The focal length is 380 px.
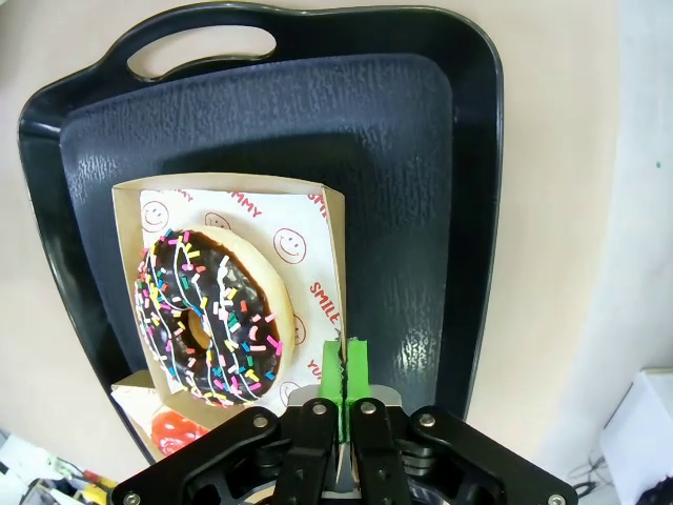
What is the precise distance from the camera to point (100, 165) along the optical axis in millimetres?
208

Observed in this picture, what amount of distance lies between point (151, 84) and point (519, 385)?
31.0 centimetres

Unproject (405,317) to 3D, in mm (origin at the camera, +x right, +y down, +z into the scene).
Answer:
(41, 34, 226)

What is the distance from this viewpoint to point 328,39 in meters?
0.156

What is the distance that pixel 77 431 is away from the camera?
38.3 cm

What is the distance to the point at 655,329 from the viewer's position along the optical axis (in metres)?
1.139

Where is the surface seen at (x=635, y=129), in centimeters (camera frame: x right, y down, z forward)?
(90.6, -39.8, 85.6)

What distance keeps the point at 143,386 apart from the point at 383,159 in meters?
0.229

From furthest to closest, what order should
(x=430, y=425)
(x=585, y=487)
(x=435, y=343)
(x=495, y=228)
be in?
1. (x=585, y=487)
2. (x=435, y=343)
3. (x=495, y=228)
4. (x=430, y=425)

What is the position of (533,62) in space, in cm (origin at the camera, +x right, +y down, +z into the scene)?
(9.9, -10.0, 15.7)

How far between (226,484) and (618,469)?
1.945 m

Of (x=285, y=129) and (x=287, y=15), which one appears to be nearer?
(x=287, y=15)

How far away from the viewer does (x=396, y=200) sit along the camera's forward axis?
0.641 feet

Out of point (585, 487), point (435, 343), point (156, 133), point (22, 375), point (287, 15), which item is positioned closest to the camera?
point (287, 15)

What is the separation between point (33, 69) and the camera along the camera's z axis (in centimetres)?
18.5

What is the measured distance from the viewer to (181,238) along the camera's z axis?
0.147 m

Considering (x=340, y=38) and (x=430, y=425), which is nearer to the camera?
(x=430, y=425)

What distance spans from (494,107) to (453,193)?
53 mm

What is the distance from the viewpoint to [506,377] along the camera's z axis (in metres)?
0.244

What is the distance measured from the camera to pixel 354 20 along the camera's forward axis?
0.468 feet

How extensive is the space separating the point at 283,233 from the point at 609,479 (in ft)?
8.495

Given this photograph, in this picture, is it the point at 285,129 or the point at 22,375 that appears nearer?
the point at 285,129

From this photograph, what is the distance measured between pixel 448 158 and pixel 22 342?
17.94 inches
